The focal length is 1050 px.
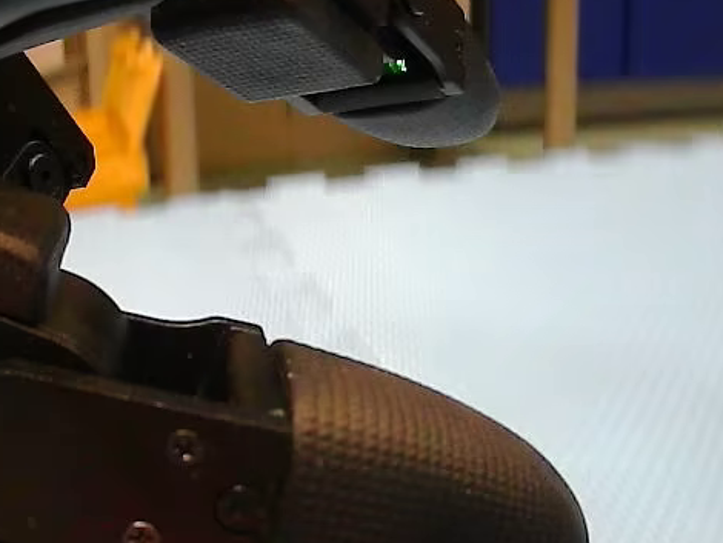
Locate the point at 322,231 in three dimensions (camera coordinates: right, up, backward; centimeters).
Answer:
(-1.9, 1.9, -50.9)

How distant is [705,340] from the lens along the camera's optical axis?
0.403 metres

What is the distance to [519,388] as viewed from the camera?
14.58 inches

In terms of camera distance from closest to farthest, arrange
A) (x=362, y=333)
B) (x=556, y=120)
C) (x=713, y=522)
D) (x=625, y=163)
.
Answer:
(x=713, y=522) → (x=362, y=333) → (x=625, y=163) → (x=556, y=120)

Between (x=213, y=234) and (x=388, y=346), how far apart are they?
0.465 ft

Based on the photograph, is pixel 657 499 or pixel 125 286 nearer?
pixel 657 499

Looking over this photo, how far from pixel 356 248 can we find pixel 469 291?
0.224 feet

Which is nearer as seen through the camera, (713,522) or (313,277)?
(713,522)

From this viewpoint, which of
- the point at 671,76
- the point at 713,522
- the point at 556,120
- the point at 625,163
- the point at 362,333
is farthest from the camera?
the point at 671,76

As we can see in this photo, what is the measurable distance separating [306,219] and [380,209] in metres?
0.040

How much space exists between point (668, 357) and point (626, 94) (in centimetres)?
233.2

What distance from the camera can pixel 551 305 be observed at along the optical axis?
17.08 inches

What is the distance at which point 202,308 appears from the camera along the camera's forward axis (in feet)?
1.417

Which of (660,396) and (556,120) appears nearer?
(660,396)

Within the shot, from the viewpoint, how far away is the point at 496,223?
518 millimetres

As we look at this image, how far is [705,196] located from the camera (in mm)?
558

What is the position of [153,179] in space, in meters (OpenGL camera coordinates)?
(-0.345, 0.154, -1.703)

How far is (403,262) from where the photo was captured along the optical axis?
476mm

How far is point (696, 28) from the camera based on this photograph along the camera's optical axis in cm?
255.6

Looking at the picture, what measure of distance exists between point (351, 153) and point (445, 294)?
2.064 meters

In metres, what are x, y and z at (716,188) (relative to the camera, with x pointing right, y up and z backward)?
(0.207, 0.049, -0.572)

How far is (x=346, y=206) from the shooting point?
53.9cm

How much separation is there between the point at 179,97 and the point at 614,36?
1331 millimetres
